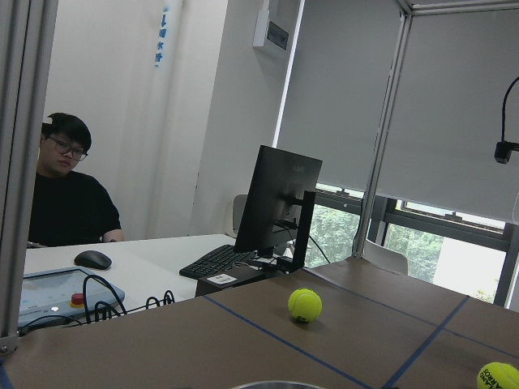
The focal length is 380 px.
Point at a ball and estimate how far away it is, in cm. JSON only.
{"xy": [305, 304], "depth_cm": 75.7}
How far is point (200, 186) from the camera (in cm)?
240.2
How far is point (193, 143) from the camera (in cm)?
238.6
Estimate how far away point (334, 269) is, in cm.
120.6
